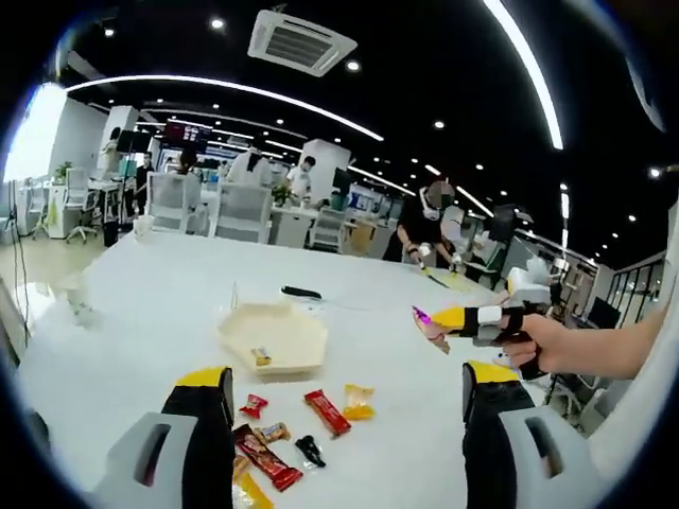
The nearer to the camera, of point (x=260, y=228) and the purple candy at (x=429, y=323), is the purple candy at (x=429, y=323).
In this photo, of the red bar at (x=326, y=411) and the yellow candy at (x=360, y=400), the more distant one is the yellow candy.
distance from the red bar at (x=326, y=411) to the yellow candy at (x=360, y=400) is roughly 6.6 cm
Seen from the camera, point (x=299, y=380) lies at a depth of 33.3 cm.
